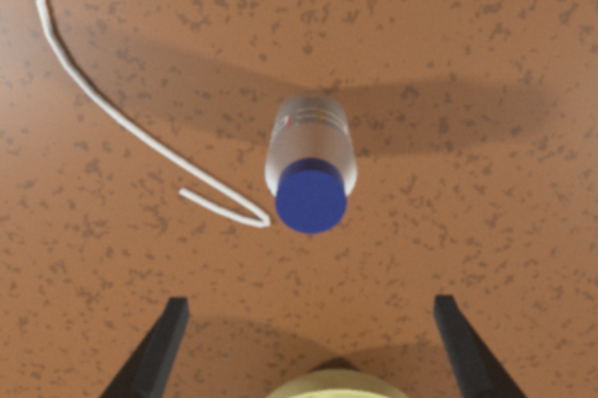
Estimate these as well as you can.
Input: how far do the fingers have to go forward to get to the surface at (394,64)
Output: 15.7 cm.
Input: how far left or right do the fingers have to go to be in line with the surface at (595,121)
Output: 17.2 cm right.
Input: My fingers vs the surface at (394,64): how far apart, left to right?
Output: 4.8 cm right.
Input: What forward advance puts the fingertips level with the bottle seen at (311,162)?
Output: 7.0 cm.
